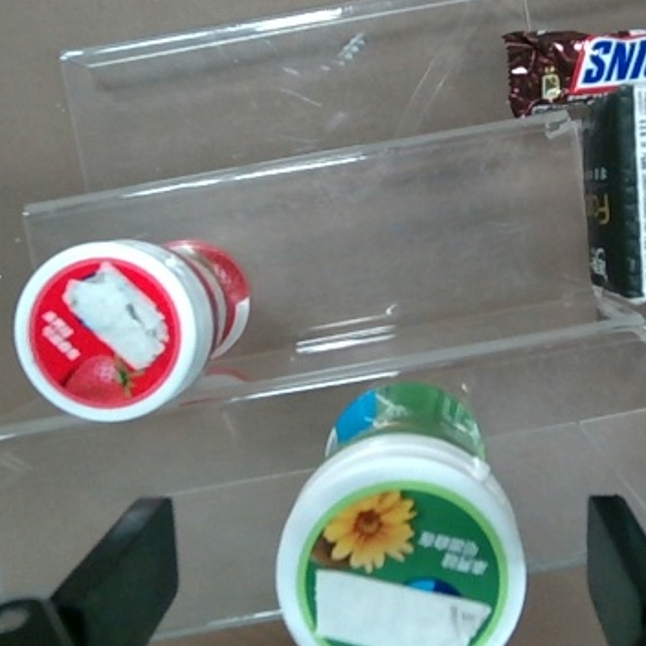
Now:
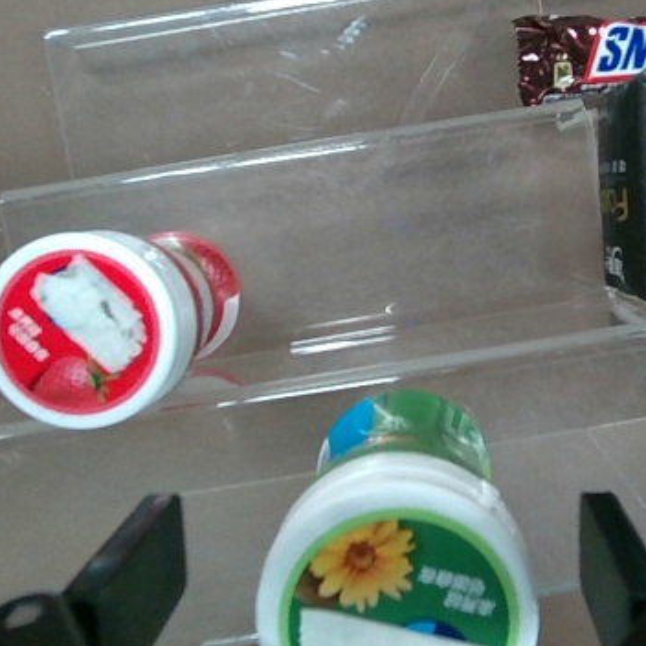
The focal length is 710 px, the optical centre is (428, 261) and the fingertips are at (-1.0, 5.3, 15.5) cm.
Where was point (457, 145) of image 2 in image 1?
[452, 155]
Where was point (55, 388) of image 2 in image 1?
[86, 384]
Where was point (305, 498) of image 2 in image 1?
[316, 476]
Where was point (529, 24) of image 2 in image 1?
[518, 39]
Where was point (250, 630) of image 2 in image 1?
[264, 607]
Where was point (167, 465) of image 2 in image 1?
[187, 455]
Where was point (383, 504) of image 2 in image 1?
[386, 477]
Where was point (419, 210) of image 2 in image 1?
[416, 216]
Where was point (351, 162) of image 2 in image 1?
[352, 172]
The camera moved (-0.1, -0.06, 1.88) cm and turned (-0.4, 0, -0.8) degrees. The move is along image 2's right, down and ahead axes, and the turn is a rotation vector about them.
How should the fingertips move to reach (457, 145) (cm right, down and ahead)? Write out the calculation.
In image 1: (452, 155)
Lens distortion: small
Without the rotation = (452, 155) rotated by (0.4, 0, 0.8) degrees = (454, 150)
Shift in y = 150 - 145 = 5 px, too small to triangulate
Depth ≈ 30.5 cm
Right of the camera = (x - centre x) * depth / focal length = (457 - 428) * 30.5 / 710 = 1.2 cm
Down from the camera = (y - centre y) * depth / focal length = (145 - 261) * 30.5 / 710 = -5.0 cm
From the fingertips = (right, down, depth) - fingertips = (1.2, -5.0, 30.5) - (-1.0, 5.3, 15.5) = (2.2, -10.3, 15.0) cm
Would the fingertips close on that exact spot? no
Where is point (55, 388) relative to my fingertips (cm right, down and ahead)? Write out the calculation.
In image 1: (86, 384)
Lens distortion: small
Without the rotation = (86, 384) rotated by (0.4, 0, 0.8) degrees = (85, 374)
Shift in x = 85 - 55 = 30 px
Pixels from centre = 85 - 428 = -343 px
Depth = (focal length * move right - pixels from centre * move ahead) / shift = (710 * (-0.1) - (-343) * 1.88) / 30 = (-71 - (-644.84)) / 30 = 573.84 / 30 = 19.1 cm
Right of the camera = (x - centre x) * depth / focal length = (55 - 428) * 19.1 / 710 = -10.0 cm
Down from the camera = (y - centre y) * depth / focal length = (388 - 261) * 19.1 / 710 = 3.4 cm
From the fingertips = (right, down, depth) - fingertips = (-10.0, 3.4, 19.1) - (-1.0, 5.3, 15.5) = (-9.0, -1.9, 3.6) cm
Would the fingertips close on that exact spot? no
